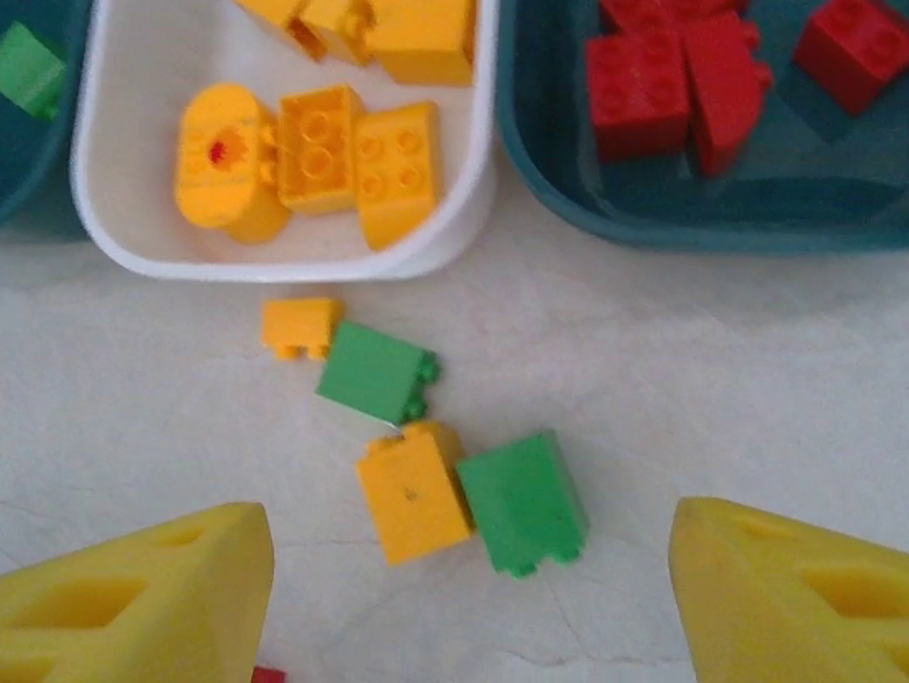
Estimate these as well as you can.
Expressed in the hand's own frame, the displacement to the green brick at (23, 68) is twenty-one centimetres to the left, three centimetres up and twenty-six centimetres forward.
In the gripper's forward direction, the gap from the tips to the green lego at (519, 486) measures ten centimetres.
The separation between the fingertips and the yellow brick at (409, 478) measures fourteen centimetres.
